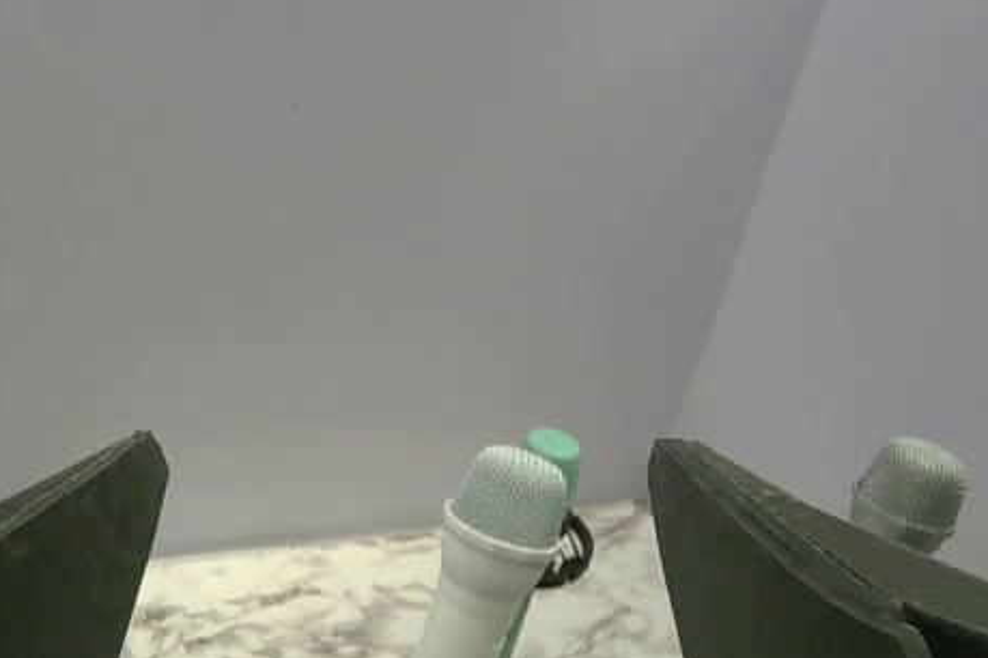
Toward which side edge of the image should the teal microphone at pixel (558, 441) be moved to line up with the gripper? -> Left.
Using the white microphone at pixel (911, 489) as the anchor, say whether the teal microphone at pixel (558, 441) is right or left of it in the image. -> Left.
